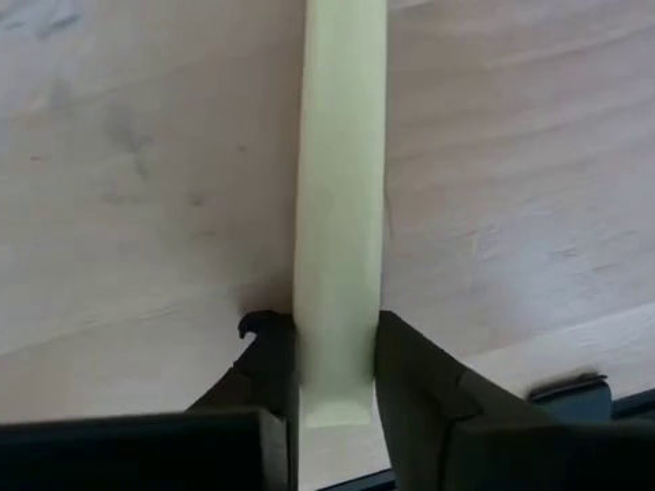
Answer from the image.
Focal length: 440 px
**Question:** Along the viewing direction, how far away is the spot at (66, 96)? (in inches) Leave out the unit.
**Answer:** 2.6

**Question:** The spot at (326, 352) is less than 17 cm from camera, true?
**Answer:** Yes

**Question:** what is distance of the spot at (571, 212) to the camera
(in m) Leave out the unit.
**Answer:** 0.091

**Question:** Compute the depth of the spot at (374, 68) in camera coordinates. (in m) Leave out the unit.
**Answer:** 0.071

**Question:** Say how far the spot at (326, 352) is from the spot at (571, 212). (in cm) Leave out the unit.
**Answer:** 5.6

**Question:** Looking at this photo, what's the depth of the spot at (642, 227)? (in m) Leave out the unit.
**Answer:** 0.096

